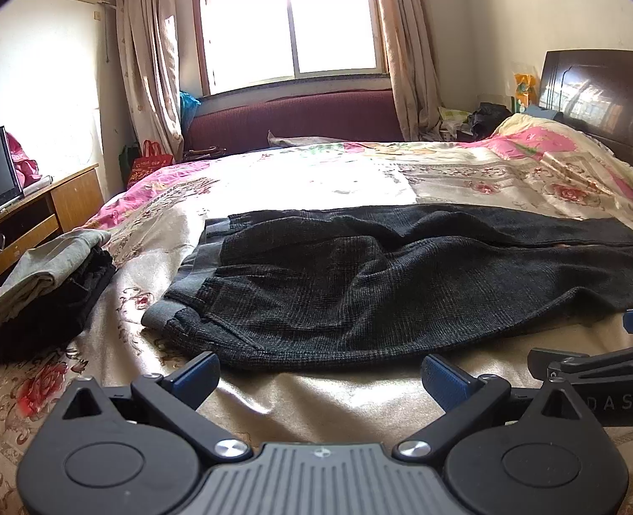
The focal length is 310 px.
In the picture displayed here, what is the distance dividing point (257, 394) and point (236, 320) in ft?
0.329

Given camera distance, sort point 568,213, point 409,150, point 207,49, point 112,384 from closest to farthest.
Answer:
point 112,384 → point 568,213 → point 409,150 → point 207,49

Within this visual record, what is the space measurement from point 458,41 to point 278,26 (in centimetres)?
143.2

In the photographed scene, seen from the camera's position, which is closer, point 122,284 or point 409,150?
point 122,284

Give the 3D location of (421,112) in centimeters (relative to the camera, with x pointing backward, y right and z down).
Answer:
(-209.8, 78.2, -110.6)

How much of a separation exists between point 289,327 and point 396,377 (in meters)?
0.115

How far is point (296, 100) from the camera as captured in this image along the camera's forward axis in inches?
83.12

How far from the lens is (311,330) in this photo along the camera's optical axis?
0.283 meters

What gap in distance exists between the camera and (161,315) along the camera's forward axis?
290 mm

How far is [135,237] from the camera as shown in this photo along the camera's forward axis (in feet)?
1.804

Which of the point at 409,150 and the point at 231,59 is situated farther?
the point at 231,59

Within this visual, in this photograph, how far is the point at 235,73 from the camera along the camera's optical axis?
221.3cm

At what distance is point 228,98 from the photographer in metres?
2.202

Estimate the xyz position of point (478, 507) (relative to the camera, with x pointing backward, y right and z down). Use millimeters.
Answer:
(-34, 27, 40)

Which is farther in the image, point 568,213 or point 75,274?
point 568,213

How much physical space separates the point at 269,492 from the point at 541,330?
0.294 metres

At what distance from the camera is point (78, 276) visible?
0.353m

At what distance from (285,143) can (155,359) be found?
1.956 meters

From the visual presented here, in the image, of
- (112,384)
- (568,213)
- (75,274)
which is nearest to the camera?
(112,384)

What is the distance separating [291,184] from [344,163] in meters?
0.240

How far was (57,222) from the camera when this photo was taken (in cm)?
102.7

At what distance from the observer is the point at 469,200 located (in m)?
0.609

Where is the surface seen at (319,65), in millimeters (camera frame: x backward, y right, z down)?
(-2202, 19, -1556)
